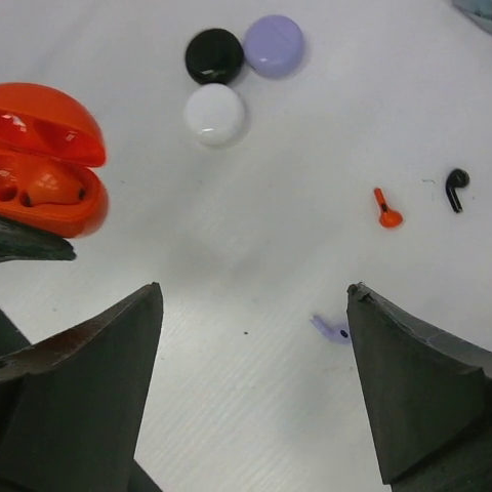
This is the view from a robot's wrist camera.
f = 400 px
### How much does the wrist need to advance for the fingertips to be even with the lilac charging case at <274, 43>? (Unit: cm)
The forward offset of the lilac charging case at <274, 43> from the gripper's fingertips along the tool axis is 24.2 cm.

### What is the Euclidean distance from the gripper fingertips to the black earbud? (Unit: cm)
The separation between the fingertips and the black earbud measures 21.5 cm.

### Operator check: the lilac charging case at <274, 43> left or right of TCP?
Relative to my fingers, the lilac charging case at <274, 43> is on my right.

